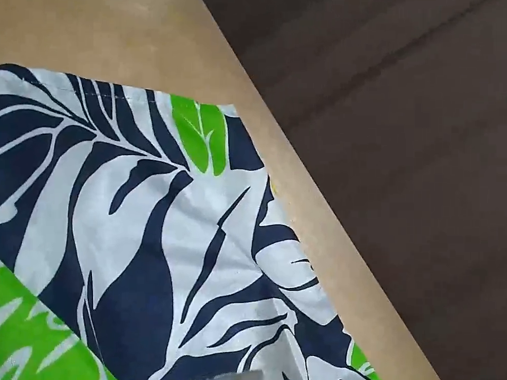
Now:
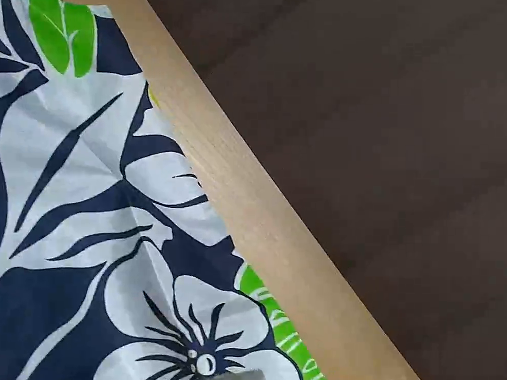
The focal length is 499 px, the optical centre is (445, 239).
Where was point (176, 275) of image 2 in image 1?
[306, 356]
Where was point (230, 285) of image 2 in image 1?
[343, 362]
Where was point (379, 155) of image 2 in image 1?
[437, 219]
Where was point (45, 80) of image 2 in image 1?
[190, 179]
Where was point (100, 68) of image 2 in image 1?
[233, 165]
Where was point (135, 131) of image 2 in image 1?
[261, 221]
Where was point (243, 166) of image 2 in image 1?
[340, 246]
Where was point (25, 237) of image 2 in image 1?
[190, 328]
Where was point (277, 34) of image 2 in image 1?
[347, 105]
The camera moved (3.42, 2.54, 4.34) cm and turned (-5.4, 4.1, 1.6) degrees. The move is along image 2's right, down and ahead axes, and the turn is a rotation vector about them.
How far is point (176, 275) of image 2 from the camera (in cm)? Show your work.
Same point in image 1: (306, 356)
Lens distortion: too large to triangulate
Estimated depth ≈ 23.9 cm
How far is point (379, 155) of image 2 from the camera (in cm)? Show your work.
Same point in image 1: (437, 219)
Lens distortion: small
Corrected for the turn = (437, 219) rotated by (5.4, -4.1, -1.6) degrees = (400, 172)
Shift in x = 400 - 379 = 21 px
Pixels from centre = 400 - 445 = -45 px
Depth = (focal length * move right - pixels from centre * move ahead) / shift = (499 * 3.42 - (-45) * 4.34) / 21 = (1706.58 - (-195.3)) / 21 = 1901.88 / 21 = 90.6 cm
